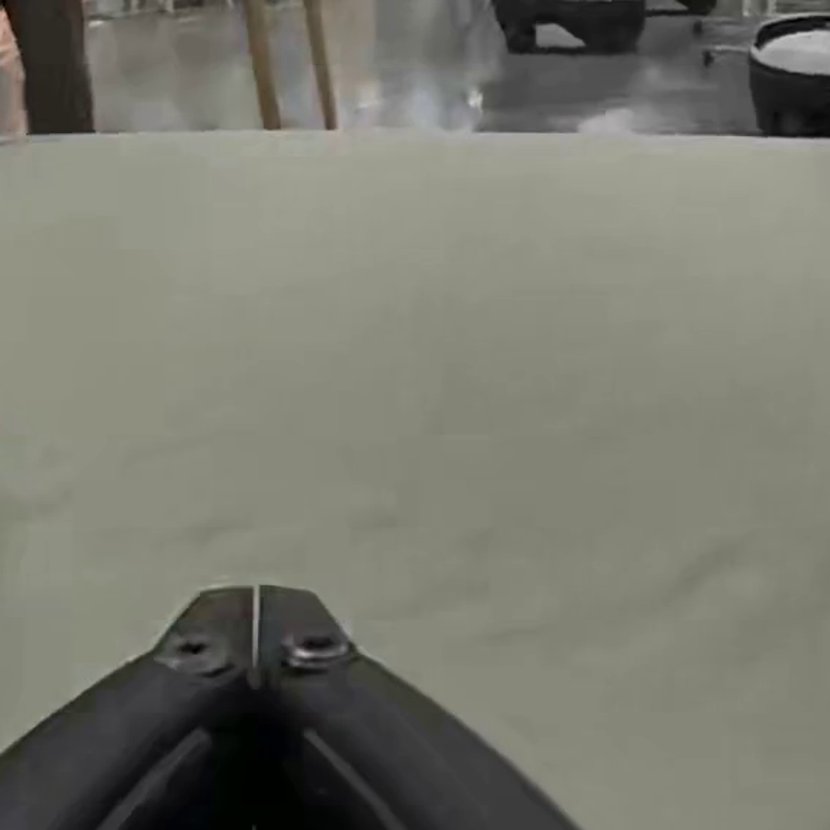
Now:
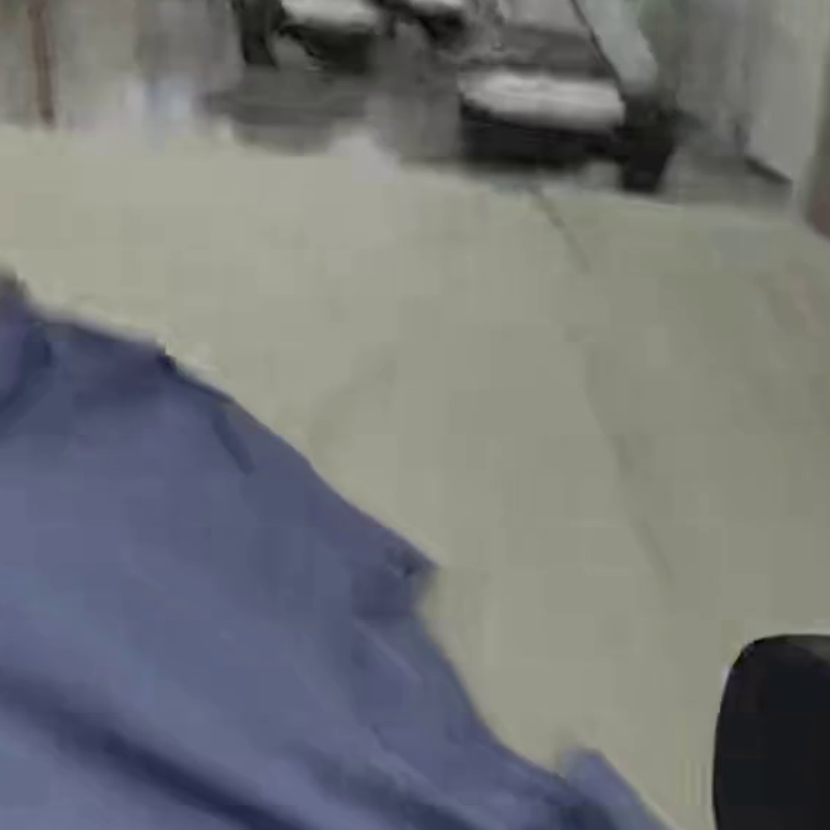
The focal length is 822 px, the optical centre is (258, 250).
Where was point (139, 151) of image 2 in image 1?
[495, 142]
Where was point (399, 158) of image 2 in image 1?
[702, 132]
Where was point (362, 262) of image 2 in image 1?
[819, 246]
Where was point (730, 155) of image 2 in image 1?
out of view
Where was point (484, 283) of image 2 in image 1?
out of view
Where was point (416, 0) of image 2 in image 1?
out of view
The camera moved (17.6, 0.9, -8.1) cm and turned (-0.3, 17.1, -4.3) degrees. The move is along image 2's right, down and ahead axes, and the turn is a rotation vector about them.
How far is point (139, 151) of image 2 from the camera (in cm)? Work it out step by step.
Match in image 1: (495, 142)
Lens distortion: too large to triangulate
Estimated depth ≈ 107.2 cm
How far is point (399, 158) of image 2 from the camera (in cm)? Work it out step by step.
Match in image 1: (702, 132)
Lens distortion: too large to triangulate
Estimated depth ≈ 272.3 cm
